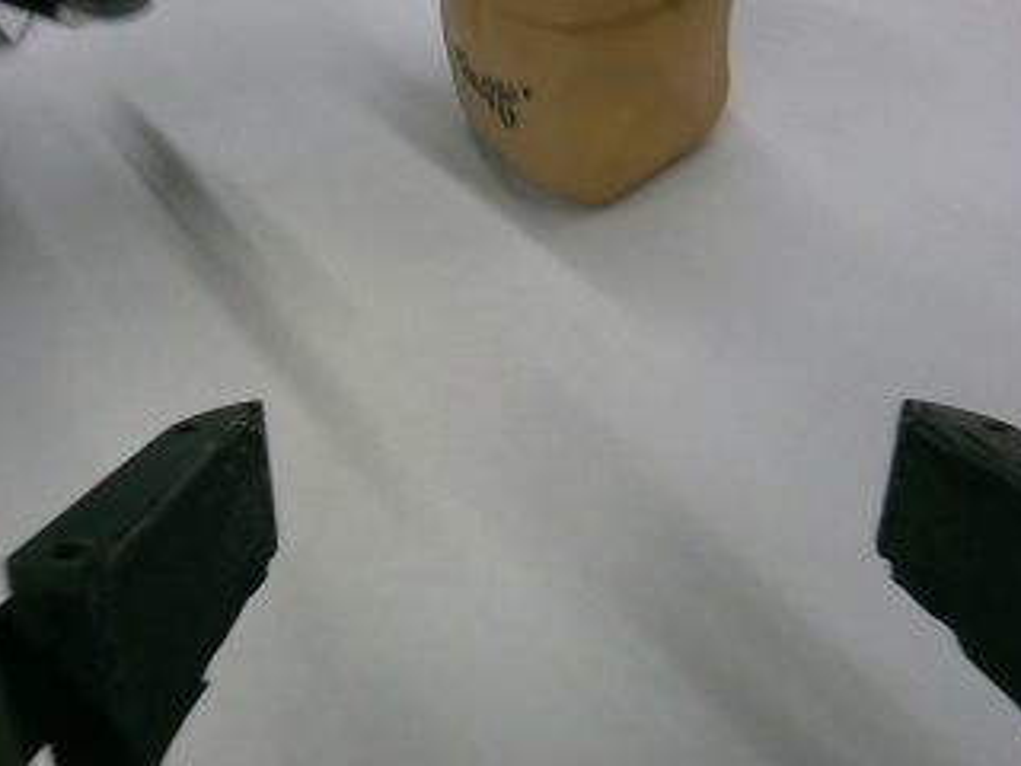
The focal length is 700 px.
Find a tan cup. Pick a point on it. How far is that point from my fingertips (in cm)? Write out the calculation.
Where the fingertips would meet: at (567, 422), depth ≈ 11.2 cm
Tan cup: at (591, 78), depth ≈ 16.3 cm
Ahead = object depth − fingertip depth = 16.3 − 11.2 = 5.1 cm
Right of the fingertips ≈ 1.0 cm
Down from the fingertips ≈ -7.8 cm
Straight-line distance = √(ahead² + right² + down²) = √(5.1² + 1.0² + (-7.8)²) = 9.4 cm
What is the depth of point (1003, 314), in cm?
16.9
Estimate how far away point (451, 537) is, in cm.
16.2
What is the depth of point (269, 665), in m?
0.15
